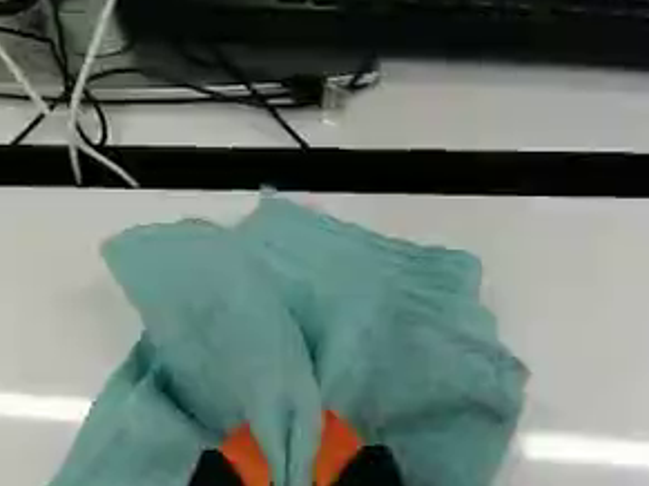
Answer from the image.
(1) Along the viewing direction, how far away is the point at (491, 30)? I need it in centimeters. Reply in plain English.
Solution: The estimated depth of the point at (491, 30) from the camera is 32.6 centimeters.
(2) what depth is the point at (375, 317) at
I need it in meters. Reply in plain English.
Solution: Seen from the camera, the point at (375, 317) lies at a depth of 0.191 meters.
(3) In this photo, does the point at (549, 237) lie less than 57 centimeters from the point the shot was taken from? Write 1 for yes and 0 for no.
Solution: 1
